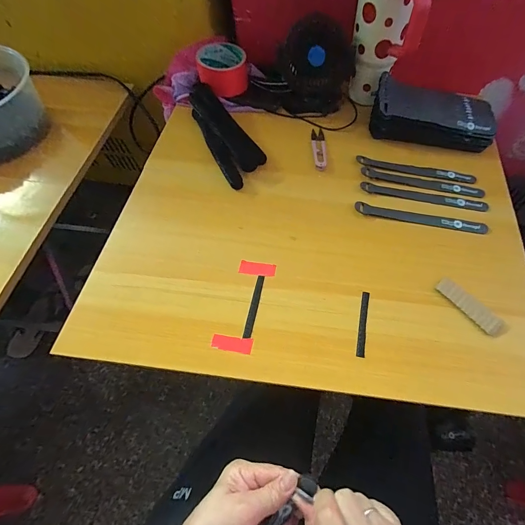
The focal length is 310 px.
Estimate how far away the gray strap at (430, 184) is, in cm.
49.2
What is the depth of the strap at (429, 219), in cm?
45.6
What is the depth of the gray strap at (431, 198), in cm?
47.9
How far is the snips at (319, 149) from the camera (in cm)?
52.3
